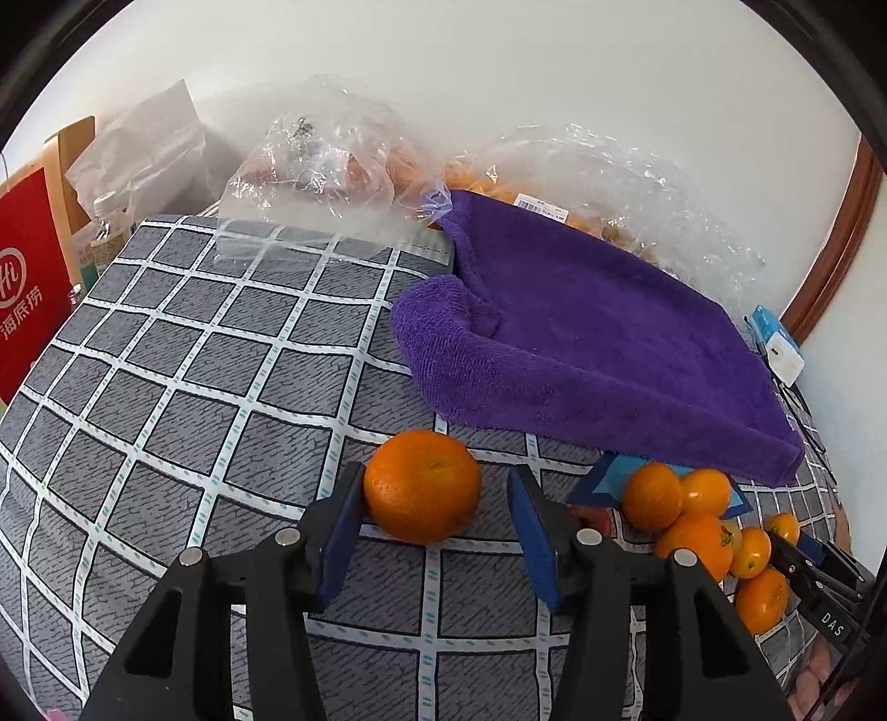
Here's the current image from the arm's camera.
(1) Does the width of the orange at pixel (x=420, y=479) exceed 16 millimetres? Answer yes or no.
Solution: Yes.
(2) From the camera, how far is the orange at pixel (x=420, y=479), in mm? Just the number.
Solution: 99
